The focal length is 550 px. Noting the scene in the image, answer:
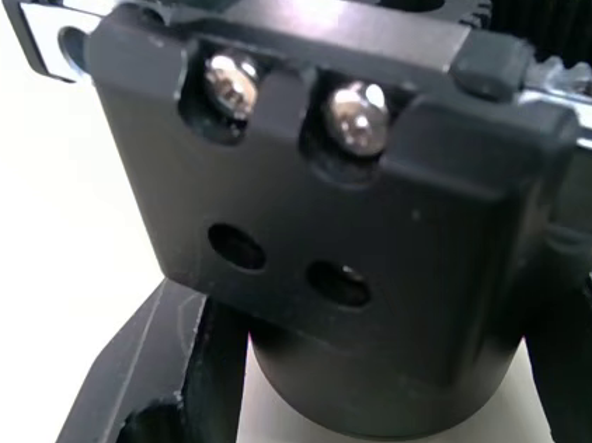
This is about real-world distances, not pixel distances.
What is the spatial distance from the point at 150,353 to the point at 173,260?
1.1 cm

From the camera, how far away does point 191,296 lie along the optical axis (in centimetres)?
7.1

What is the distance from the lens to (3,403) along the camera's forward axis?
98 millimetres

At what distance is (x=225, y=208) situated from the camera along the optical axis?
2.09 inches

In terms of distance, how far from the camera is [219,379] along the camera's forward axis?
0.232ft

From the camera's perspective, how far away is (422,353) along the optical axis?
0.055 m

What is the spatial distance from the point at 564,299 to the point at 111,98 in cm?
5.7

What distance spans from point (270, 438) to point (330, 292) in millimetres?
47

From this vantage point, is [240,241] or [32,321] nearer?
[240,241]

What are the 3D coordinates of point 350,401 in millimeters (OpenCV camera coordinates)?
(7, 25, 78)

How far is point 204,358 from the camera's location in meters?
0.066

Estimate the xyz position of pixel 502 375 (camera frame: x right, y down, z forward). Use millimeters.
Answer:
(31, 23, 82)

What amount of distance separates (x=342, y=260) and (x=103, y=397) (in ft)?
0.100

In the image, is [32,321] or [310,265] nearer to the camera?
[310,265]

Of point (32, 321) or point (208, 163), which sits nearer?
point (208, 163)

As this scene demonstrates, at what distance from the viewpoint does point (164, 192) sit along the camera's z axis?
5.6 centimetres

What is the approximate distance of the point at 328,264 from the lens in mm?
54

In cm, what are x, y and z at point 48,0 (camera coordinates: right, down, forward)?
(-2.7, -2.4, 6.2)

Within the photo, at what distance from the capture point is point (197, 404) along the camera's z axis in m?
0.063
